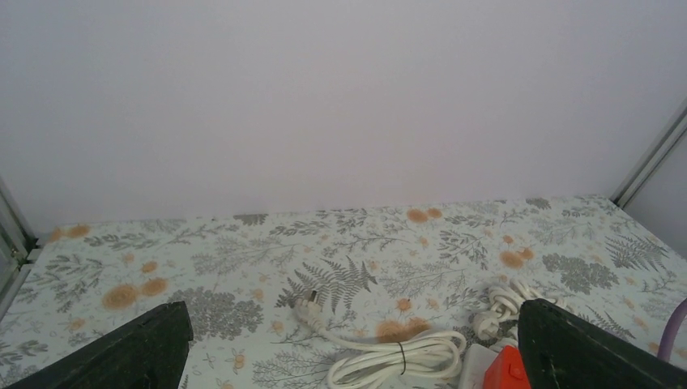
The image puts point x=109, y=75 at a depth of 16.9 inches.
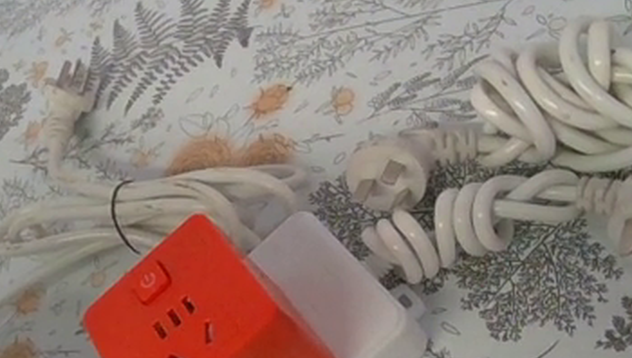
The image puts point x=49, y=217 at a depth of 15.7 inches.
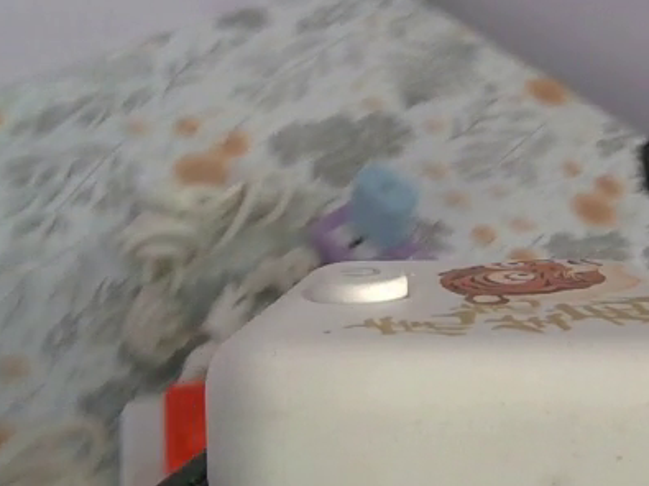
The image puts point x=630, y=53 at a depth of 27.5 inches.
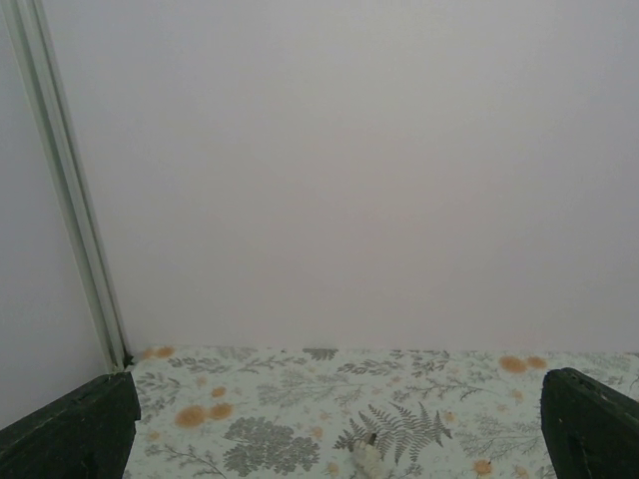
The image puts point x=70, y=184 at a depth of 23.6 inches.
